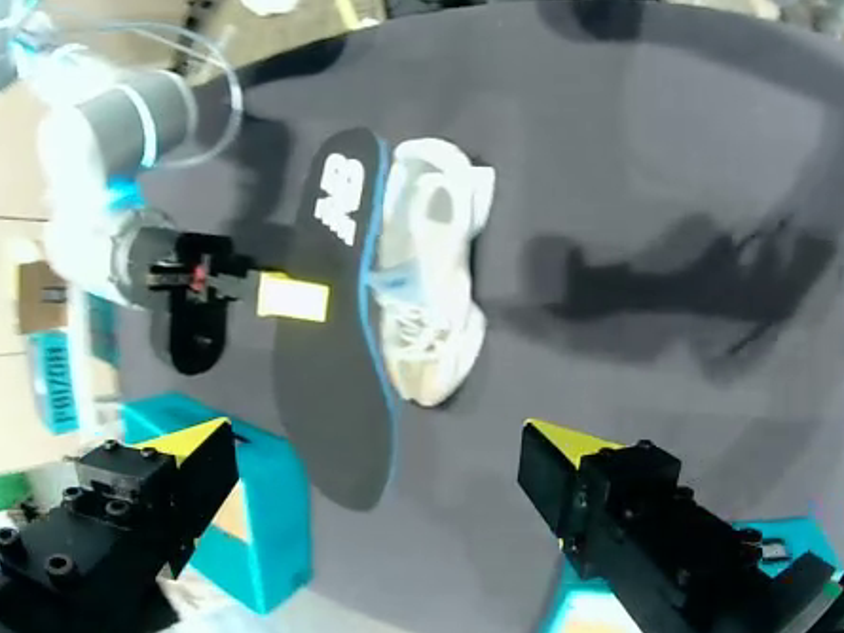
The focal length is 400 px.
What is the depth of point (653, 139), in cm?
35.1
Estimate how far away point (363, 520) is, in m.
0.525
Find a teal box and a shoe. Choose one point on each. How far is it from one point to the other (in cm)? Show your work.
Teal box: pixel (258, 569), depth ≈ 45.5 cm
Shoe: pixel (435, 198), depth ≈ 43.5 cm
Offset across the image ≈ 57.3 cm
Depth offset = 45.5 - 43.5 = 2.0 cm
Total distance = sqrt(offset across the image^2 + depth offset^2) = sqrt(57.3^2 + 2.0^2) = 57.3 cm
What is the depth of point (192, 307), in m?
0.282
